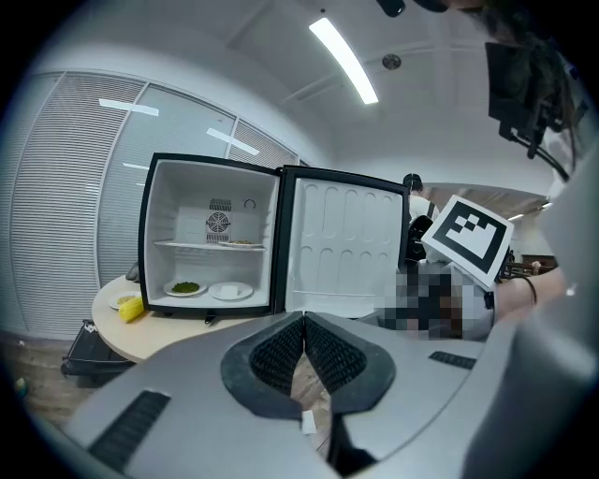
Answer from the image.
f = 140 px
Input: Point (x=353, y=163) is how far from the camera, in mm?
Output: The camera is 2696 millimeters from point (x=353, y=163).
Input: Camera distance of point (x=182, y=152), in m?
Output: It's roughly 1.001 meters from the lens.
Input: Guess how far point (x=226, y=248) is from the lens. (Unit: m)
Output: Around 0.410 meters.
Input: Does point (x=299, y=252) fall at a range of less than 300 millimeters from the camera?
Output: Nope.
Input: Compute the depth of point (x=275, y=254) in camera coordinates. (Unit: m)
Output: The depth is 0.396 meters.
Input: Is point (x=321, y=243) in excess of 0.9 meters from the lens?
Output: Nope.
